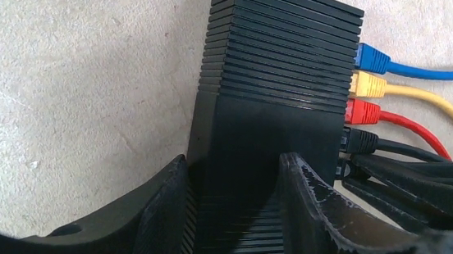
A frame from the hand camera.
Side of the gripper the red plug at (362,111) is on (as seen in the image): right
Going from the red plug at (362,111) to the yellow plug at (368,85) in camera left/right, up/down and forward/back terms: 0.4 centimeters right, 1.3 centimeters up and 0.1 centimeters forward.
